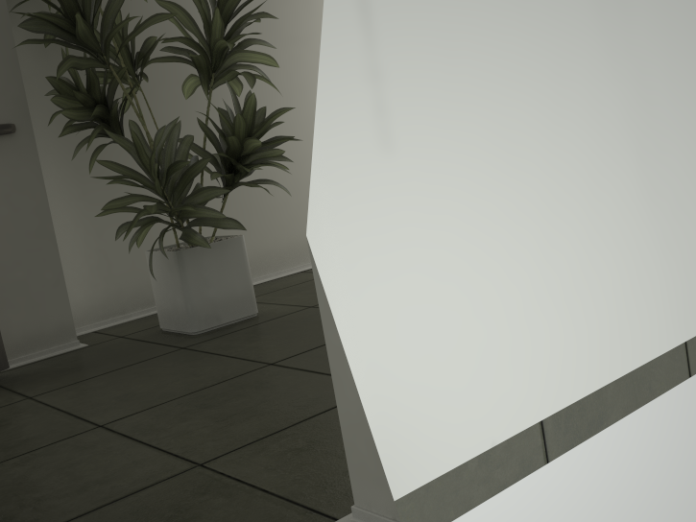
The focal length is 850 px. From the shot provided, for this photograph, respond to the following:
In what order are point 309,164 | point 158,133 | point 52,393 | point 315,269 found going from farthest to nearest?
point 309,164 > point 158,133 > point 52,393 > point 315,269

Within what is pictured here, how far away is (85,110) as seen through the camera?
11.6 ft

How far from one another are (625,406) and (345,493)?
31.3 inches

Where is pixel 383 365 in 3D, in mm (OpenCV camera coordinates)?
(67, 195, 1598)

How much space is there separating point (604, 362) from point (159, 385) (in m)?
1.46

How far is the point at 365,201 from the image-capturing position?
1569 millimetres

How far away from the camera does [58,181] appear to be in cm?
393

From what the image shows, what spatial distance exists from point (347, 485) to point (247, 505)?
0.66ft

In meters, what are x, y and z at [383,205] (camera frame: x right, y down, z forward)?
(0.07, -0.10, 1.60)

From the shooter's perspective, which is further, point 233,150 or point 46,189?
point 46,189

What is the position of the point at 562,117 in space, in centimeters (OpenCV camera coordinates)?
(49, -33, 193)

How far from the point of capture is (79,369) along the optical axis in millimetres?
3246

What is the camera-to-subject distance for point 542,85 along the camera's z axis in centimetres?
189

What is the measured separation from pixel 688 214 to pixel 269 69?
2.87 meters

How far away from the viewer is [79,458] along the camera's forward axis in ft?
7.25

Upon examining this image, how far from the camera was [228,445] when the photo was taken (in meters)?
2.10

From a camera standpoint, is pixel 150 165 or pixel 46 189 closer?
pixel 150 165

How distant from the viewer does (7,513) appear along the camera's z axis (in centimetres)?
192

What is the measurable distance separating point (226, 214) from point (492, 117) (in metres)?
2.85

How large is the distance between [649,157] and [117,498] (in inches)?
59.8

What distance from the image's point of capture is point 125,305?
4.14m

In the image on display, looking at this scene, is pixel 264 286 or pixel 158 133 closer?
pixel 158 133

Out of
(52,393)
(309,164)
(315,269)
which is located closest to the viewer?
(315,269)
